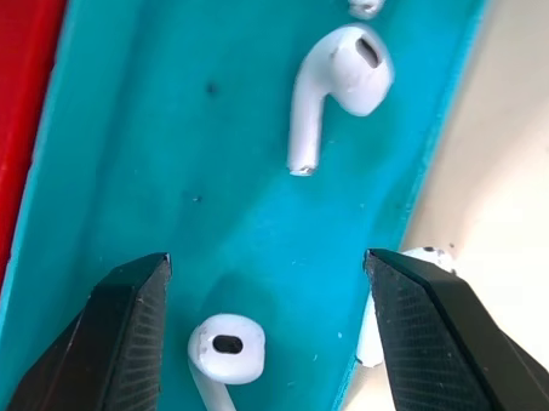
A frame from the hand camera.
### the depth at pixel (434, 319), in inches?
2.9 inches

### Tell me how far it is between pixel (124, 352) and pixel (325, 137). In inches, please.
3.6 inches

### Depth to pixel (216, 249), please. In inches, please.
5.5 inches

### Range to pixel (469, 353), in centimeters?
6.5 centimeters

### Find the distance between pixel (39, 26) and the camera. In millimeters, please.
96 millimeters

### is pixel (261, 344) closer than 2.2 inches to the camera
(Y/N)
N

